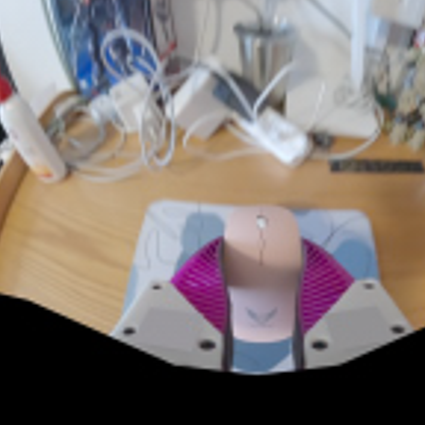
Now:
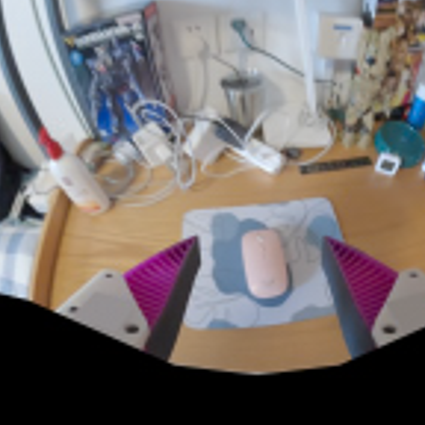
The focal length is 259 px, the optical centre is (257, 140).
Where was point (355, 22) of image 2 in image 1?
out of view
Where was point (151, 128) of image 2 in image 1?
[135, 80]
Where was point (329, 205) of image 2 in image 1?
[365, 224]
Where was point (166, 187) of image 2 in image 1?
[138, 161]
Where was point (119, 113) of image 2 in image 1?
[100, 58]
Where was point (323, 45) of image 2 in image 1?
[379, 1]
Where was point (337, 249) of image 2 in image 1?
moved
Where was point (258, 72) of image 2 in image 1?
[288, 23]
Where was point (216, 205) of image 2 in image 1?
[200, 198]
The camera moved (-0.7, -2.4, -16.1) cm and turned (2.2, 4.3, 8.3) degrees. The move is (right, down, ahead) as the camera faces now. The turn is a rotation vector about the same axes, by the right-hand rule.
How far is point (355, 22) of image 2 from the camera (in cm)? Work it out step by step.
Match in image 1: out of view, so can't triangulate
Depth ≈ 44.4 cm
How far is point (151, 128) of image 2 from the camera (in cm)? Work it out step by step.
Match in image 1: (135, 80)
Lens distortion: too large to triangulate
Depth ≈ 52.5 cm
